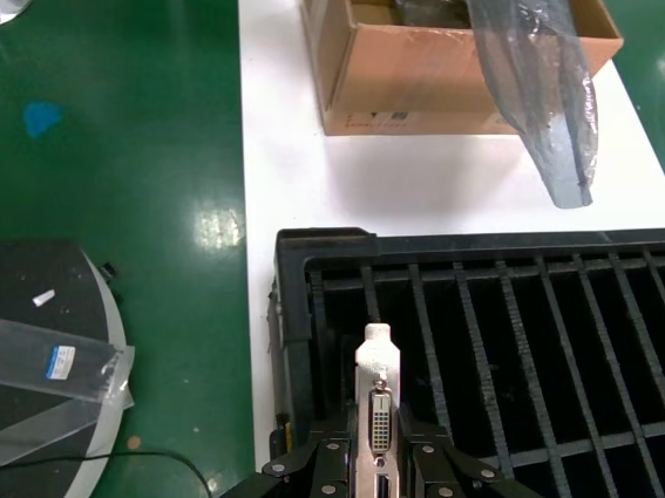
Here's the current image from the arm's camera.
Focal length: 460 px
Along the viewing direction, how far away is the box near (420, 73) (metres)? Answer: The distance from the camera to the box near (420, 73) is 0.483m.
I need to know if the table near (279, 137) is closer than 0.3m to the camera. Answer: no
how far away is pixel (138, 284) from the camera in this shot
Measure in metres. Answer: The z-distance from the camera to pixel (138, 284) is 1.168m.
Give me the direct distance from pixel (541, 444) to the box near (420, 73). Measure in metres. Answer: As the crow flies, pixel (541, 444) to the box near (420, 73) is 0.370m.
